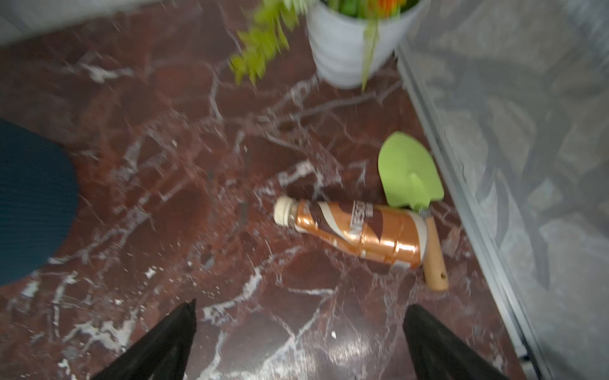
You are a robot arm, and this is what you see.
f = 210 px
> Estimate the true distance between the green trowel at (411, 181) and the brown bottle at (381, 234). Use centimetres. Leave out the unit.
9.5
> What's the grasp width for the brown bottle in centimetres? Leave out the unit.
5.3
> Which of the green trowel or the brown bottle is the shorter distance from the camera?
brown bottle
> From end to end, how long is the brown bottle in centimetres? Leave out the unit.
16.4
